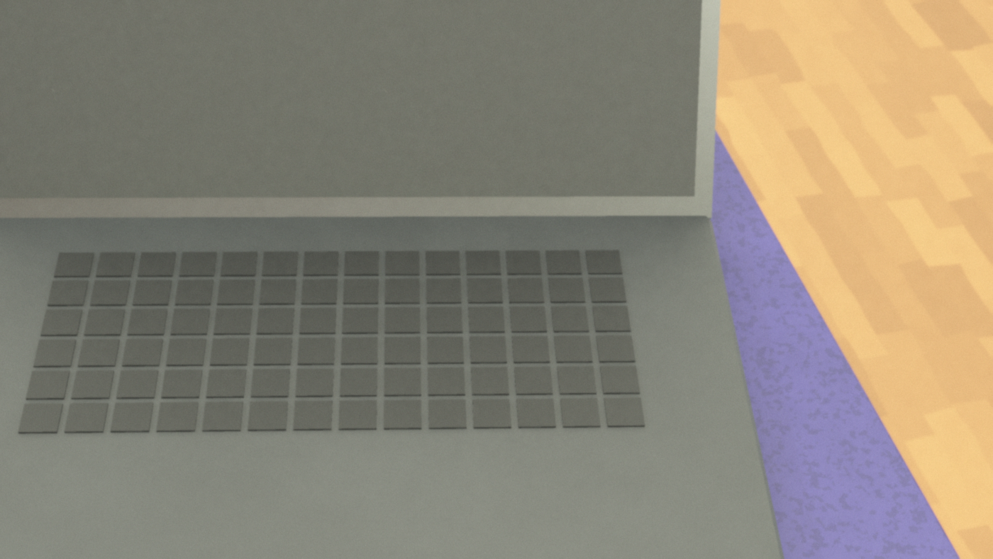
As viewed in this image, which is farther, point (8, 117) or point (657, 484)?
point (8, 117)

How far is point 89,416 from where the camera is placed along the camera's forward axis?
674 millimetres

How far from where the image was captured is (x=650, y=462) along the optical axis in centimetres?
66.7

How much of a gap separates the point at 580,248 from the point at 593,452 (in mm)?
127

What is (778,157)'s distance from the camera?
88.81 inches

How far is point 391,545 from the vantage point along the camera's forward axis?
0.631m

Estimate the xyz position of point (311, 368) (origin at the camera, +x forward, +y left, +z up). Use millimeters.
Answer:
(699, 81, -39)

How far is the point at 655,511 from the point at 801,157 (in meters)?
1.671

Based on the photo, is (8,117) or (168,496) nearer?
(168,496)

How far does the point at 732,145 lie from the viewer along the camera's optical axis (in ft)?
7.451

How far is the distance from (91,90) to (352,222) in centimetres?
13.7

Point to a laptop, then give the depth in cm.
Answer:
(367, 284), 73.8 cm

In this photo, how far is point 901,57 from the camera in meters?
2.445

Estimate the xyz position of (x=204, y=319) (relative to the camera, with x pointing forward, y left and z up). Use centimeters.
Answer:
(71.8, 13.1, -1.8)

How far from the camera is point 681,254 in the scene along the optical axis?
2.500ft

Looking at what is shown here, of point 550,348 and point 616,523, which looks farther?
point 550,348

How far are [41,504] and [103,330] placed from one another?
9.8cm

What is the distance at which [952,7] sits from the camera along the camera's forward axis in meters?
2.549
